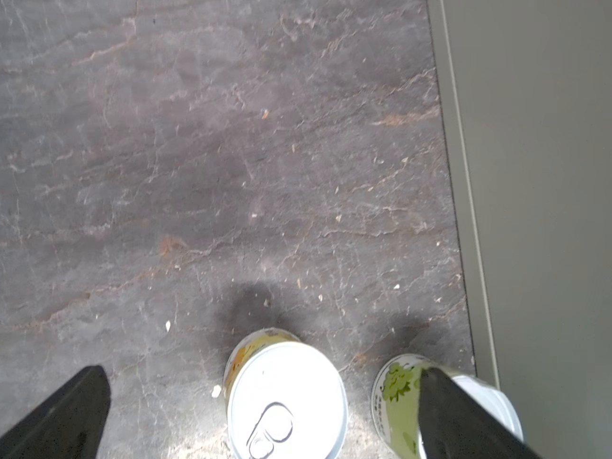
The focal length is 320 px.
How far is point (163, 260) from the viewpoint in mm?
245

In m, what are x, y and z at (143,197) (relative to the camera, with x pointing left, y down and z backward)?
(0.135, -0.025, -0.246)

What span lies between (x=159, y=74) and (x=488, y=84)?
0.288m

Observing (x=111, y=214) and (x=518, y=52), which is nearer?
(x=111, y=214)

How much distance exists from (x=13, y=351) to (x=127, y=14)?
10.96 inches

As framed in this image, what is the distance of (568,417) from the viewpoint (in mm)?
243

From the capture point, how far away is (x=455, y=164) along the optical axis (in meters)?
0.327

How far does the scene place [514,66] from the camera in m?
0.268

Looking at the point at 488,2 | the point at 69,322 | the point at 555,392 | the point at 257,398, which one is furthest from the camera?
the point at 488,2

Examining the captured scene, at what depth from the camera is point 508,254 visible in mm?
279

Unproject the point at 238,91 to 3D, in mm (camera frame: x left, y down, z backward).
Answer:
(63, -120, -282)

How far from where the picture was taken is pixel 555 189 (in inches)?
9.57

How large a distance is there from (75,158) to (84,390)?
223 mm

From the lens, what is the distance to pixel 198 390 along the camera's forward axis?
24.1cm

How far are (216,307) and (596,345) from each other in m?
0.247

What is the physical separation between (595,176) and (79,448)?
11.28 inches

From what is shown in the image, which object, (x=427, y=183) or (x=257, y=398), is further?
(x=427, y=183)

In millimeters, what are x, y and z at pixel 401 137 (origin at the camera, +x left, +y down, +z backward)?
(-91, -85, -324)

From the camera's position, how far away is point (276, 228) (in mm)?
275

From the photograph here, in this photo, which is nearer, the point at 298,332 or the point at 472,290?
the point at 298,332

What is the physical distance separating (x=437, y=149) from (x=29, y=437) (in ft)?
1.144

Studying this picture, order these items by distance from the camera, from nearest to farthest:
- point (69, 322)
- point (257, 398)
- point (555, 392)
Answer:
point (257, 398), point (69, 322), point (555, 392)

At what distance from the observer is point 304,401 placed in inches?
8.04
